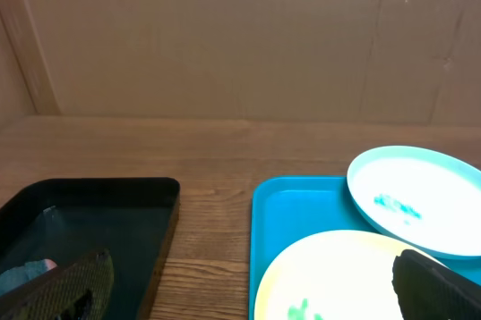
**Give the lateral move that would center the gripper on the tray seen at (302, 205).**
right: 61 mm

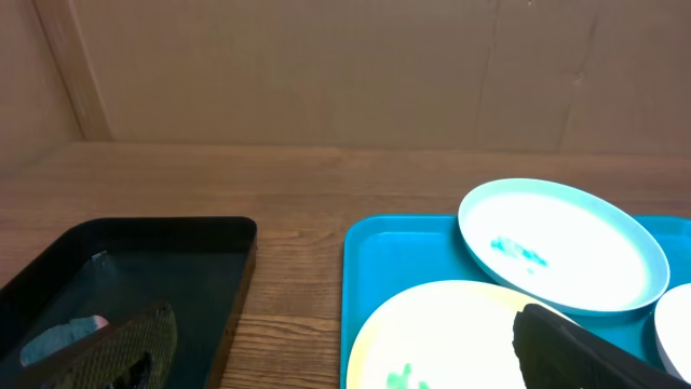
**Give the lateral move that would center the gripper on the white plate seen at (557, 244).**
right: 218 mm

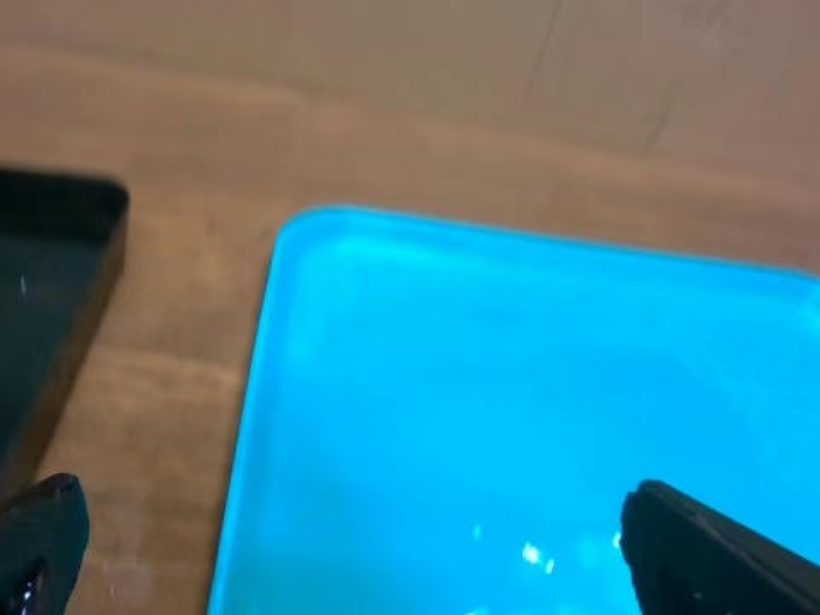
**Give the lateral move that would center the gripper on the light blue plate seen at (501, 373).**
right: 77 mm

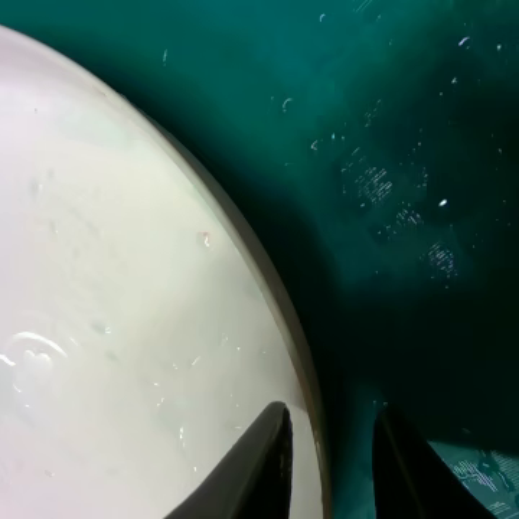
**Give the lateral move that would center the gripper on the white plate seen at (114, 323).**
left: 54 mm

